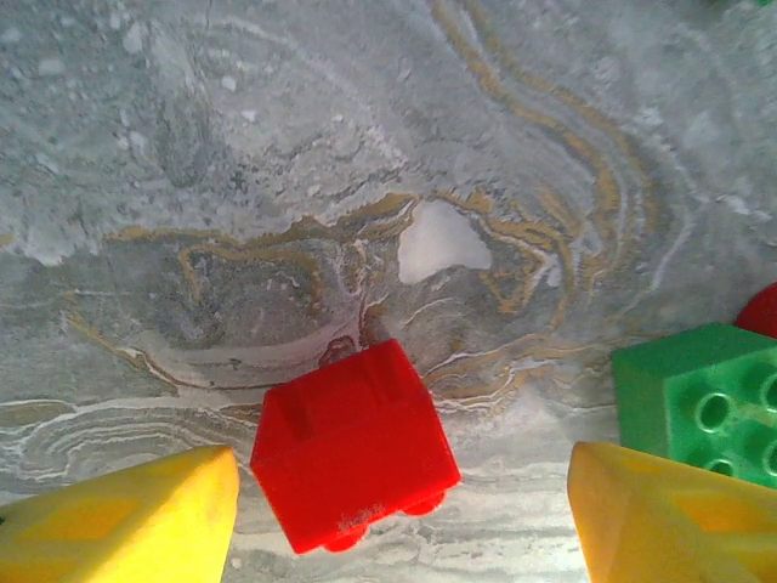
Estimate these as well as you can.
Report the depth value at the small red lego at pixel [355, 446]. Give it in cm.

8

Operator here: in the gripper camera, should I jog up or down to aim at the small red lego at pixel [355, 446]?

up

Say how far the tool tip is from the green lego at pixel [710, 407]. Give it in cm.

7

